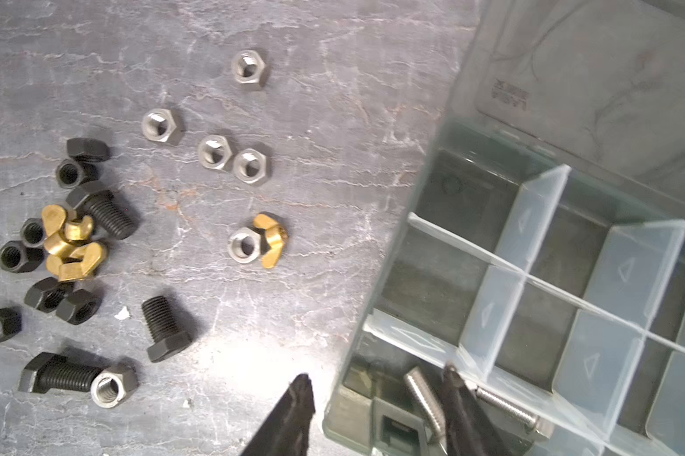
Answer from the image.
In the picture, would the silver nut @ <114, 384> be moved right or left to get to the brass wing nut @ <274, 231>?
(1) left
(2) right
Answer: (2)
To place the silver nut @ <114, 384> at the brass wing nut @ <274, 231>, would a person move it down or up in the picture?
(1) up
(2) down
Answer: (1)
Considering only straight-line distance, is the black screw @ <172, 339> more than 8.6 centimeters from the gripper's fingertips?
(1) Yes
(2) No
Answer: (1)
